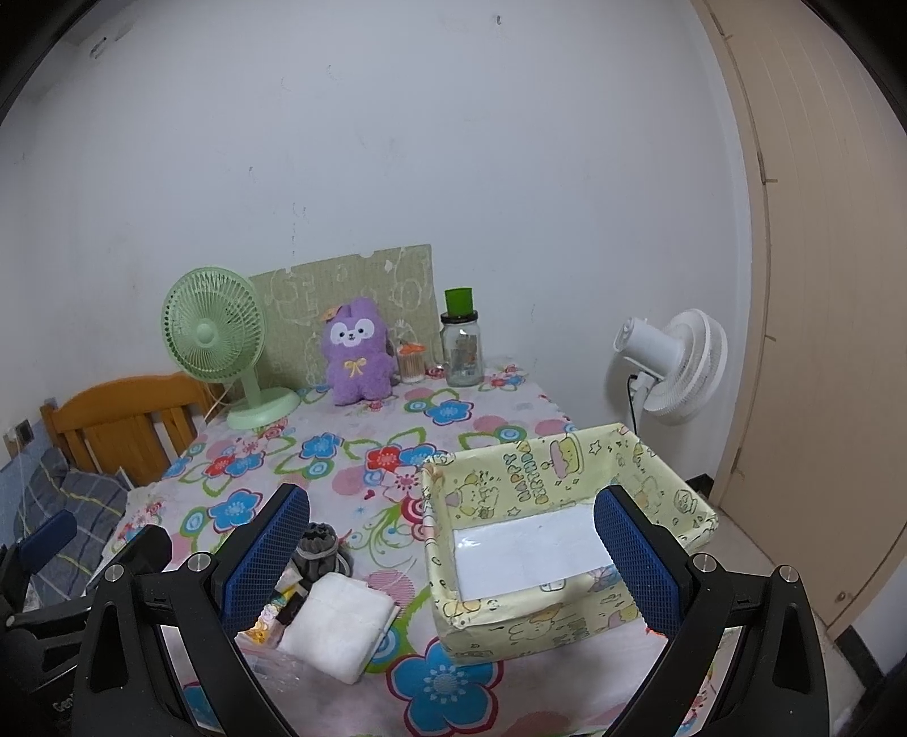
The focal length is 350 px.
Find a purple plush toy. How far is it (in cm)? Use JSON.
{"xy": [354, 344], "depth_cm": 66.1}
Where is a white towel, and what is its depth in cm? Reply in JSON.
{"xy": [344, 618], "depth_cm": 22.4}
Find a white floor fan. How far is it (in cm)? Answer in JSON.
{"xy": [681, 359], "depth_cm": 66.4}
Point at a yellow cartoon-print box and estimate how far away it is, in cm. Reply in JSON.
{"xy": [524, 479], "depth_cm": 30.9}
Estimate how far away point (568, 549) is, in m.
0.28
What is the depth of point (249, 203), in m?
0.61
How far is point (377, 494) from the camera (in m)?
0.41
